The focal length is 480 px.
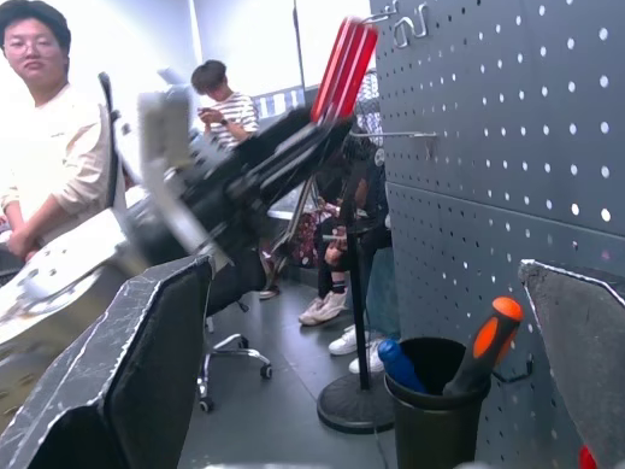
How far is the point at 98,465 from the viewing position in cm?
6.3

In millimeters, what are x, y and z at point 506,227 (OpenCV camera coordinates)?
(161, -6, 386)

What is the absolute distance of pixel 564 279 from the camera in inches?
3.49

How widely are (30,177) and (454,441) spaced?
133.9cm

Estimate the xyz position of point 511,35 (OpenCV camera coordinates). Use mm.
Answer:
(146, -146, 335)

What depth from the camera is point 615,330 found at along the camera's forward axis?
73 mm

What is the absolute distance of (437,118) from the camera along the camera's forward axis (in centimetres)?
47.0

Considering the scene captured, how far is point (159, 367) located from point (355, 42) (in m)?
0.227

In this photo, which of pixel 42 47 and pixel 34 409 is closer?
pixel 34 409

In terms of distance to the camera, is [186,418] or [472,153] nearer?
[186,418]

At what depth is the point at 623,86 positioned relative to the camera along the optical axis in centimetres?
25.2

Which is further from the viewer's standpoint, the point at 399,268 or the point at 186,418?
the point at 399,268

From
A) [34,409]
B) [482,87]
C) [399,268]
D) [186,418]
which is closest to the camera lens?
[34,409]

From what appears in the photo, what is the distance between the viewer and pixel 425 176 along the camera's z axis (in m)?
0.525

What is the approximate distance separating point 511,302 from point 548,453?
129mm

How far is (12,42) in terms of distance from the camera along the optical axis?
1229 millimetres

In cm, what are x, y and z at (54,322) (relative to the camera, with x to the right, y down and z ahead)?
(-10.5, 3.6, 19.8)

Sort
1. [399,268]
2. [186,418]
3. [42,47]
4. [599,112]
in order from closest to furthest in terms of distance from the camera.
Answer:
[186,418], [599,112], [399,268], [42,47]

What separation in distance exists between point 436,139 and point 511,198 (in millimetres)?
133

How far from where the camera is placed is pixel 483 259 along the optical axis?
1.421 feet

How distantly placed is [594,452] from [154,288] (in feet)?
0.263

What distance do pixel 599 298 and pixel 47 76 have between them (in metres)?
1.495

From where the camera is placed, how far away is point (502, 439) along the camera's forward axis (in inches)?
17.51
